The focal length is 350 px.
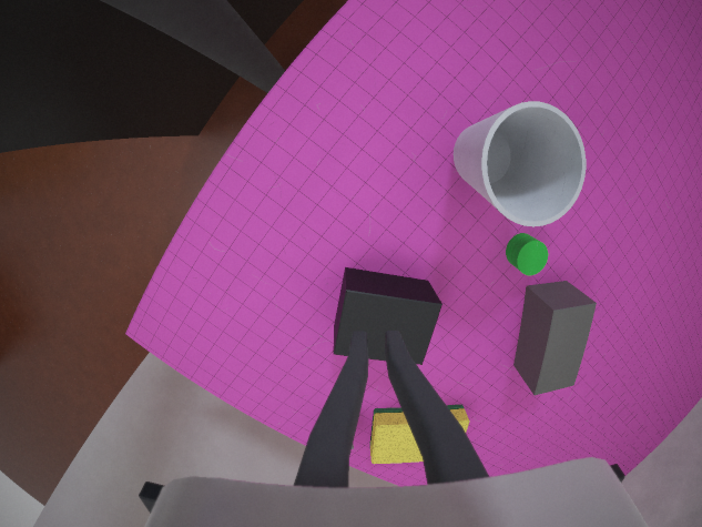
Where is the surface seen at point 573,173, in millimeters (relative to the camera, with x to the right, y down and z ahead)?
(133, -54, 176)

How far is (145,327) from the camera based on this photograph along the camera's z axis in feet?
0.932

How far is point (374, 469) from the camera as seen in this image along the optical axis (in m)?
0.357

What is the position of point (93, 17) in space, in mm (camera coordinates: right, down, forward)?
(-359, -344, 309)

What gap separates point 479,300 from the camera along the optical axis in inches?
11.18

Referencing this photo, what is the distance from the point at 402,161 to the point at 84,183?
1.412 m

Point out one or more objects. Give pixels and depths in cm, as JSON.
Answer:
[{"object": "sponge", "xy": [398, 435], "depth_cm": 30.1}, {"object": "cup", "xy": [524, 162], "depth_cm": 22.4}, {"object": "cylinder", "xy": [527, 253], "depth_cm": 24.8}, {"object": "block", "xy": [552, 335], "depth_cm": 24.2}, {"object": "box", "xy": [385, 311], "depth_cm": 23.5}]

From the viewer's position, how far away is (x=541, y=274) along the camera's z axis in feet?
0.913

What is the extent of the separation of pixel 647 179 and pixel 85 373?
2144mm

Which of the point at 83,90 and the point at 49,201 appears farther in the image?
the point at 49,201

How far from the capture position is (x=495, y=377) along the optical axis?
31.5cm

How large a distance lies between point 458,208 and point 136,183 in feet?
4.104

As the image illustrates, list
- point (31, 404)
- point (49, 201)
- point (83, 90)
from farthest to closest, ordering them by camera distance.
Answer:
point (31, 404) > point (49, 201) > point (83, 90)

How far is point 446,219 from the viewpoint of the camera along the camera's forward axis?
25.9 centimetres

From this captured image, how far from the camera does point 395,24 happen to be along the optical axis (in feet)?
0.683

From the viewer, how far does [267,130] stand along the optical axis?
23.2 centimetres

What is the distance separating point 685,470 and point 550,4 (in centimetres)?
72.5
